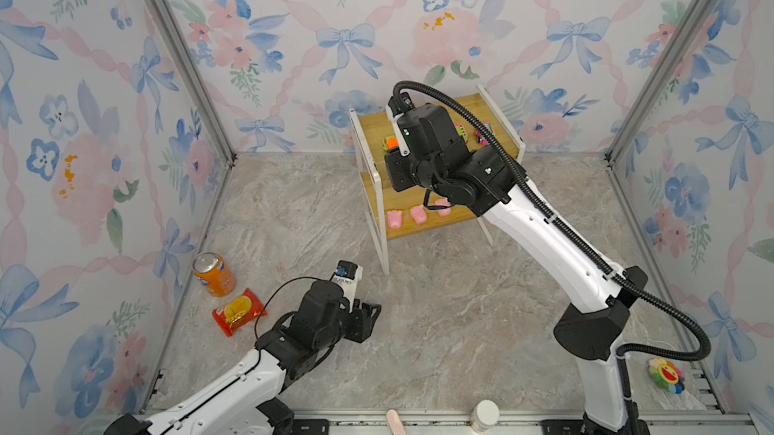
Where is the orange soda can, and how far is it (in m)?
(213, 271), 0.867 m
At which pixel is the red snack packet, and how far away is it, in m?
(242, 311), 0.881 m
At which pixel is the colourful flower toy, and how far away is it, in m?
(670, 378), 0.811 m
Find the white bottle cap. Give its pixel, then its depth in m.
(486, 414), 0.717 m
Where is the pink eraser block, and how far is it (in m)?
(395, 420), 0.754 m
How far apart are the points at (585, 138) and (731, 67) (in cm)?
41.6
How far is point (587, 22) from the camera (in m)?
0.940
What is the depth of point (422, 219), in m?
0.856
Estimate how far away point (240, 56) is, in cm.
100.6
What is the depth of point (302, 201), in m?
1.117
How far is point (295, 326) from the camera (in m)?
0.657
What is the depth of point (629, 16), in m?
0.924
